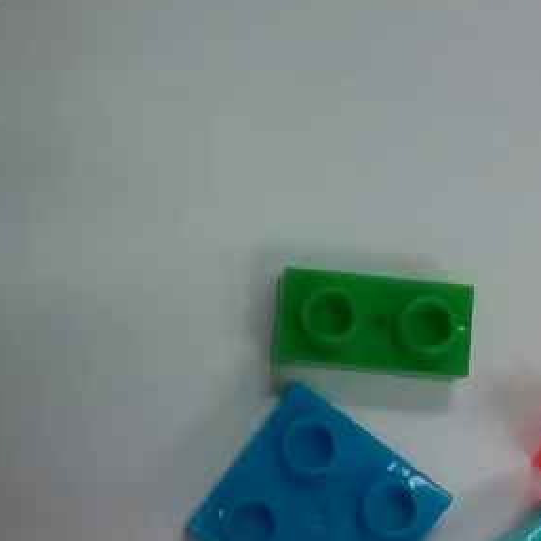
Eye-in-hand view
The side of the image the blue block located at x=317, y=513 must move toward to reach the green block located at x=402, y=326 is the right.
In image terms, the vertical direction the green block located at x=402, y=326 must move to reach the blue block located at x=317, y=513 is down.
